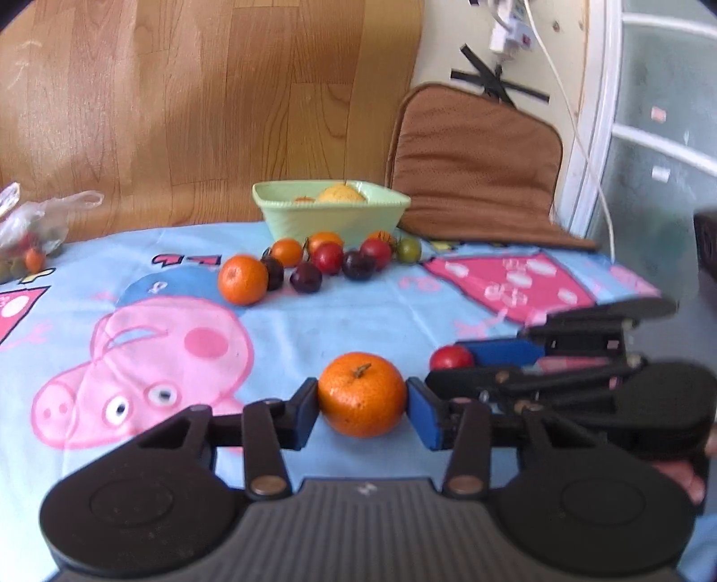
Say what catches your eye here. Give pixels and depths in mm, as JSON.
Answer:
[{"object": "counter", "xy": [314, 323], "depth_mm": 231}, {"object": "tangerine", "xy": [362, 394], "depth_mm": 131}]

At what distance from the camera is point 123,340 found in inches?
7.38

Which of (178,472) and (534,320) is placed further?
(534,320)

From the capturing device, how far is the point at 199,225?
390 millimetres

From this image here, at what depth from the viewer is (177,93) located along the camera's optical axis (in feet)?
1.073

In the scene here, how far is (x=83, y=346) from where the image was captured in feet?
0.569

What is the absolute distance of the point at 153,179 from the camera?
389mm

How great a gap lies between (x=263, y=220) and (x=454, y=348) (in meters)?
0.361

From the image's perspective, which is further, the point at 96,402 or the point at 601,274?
the point at 601,274

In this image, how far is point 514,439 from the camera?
8.7 cm

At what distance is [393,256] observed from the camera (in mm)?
339

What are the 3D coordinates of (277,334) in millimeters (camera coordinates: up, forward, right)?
(-18, 216, -59)

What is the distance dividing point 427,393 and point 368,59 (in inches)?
17.84

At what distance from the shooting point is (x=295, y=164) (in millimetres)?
453

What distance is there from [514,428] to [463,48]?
56.8 cm

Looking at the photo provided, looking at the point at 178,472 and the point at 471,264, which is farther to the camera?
the point at 471,264

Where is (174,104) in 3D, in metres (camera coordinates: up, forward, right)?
(0.276, 0.336, -0.262)

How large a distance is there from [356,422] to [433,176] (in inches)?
18.35
